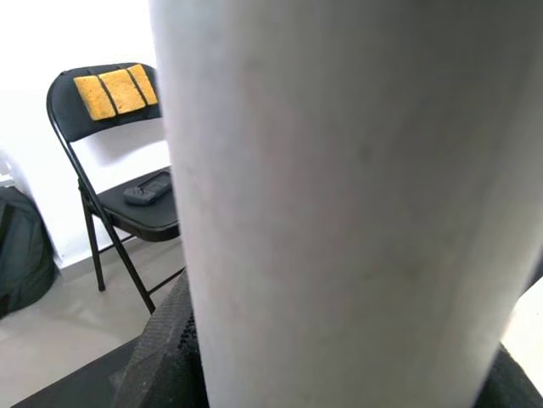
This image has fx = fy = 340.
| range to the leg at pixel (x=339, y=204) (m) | 0.042 |
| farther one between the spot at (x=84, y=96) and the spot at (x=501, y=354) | spot at (x=84, y=96) |
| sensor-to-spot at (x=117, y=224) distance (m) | 0.885 |
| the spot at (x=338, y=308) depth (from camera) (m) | 0.048 |
